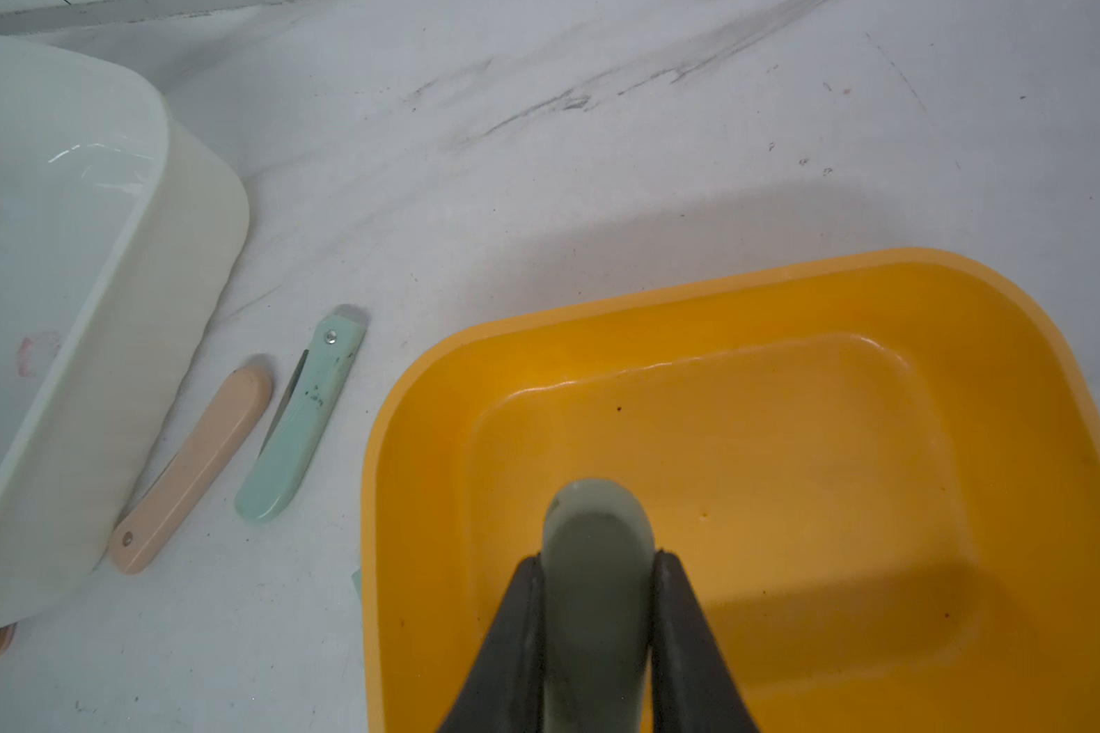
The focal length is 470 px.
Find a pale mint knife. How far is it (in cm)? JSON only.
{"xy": [270, 487], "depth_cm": 21.2}
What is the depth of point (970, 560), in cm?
19.2
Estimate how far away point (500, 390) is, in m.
0.210
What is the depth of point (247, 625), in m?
0.206
